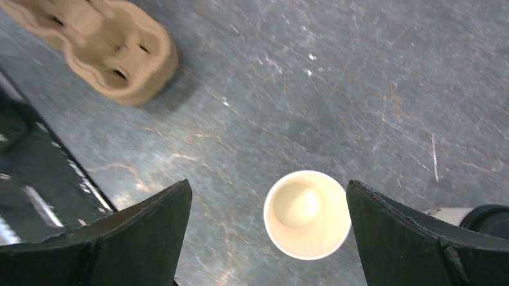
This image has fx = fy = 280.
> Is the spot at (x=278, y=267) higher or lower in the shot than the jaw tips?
The spot at (x=278, y=267) is lower in the shot.
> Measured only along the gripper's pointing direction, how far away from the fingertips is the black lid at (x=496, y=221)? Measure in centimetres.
The black lid at (x=496, y=221) is 4.2 cm ahead.
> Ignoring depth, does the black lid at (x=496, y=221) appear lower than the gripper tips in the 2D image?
Yes.
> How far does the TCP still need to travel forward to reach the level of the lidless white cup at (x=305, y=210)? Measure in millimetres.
It's 100 mm.
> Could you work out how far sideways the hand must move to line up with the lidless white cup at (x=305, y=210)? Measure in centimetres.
About 4.9 cm right.
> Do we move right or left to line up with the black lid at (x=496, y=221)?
Pretty sure it's right.
